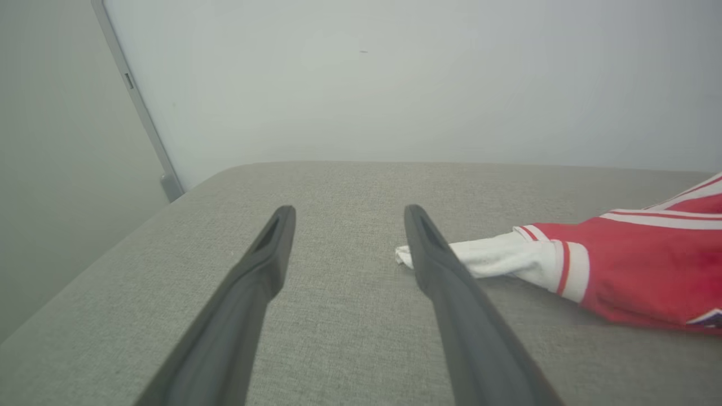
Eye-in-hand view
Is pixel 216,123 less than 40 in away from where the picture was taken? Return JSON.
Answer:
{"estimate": true}
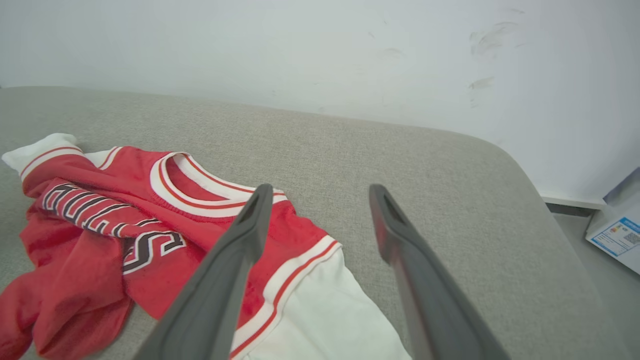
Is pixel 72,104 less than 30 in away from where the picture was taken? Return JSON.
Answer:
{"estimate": true}
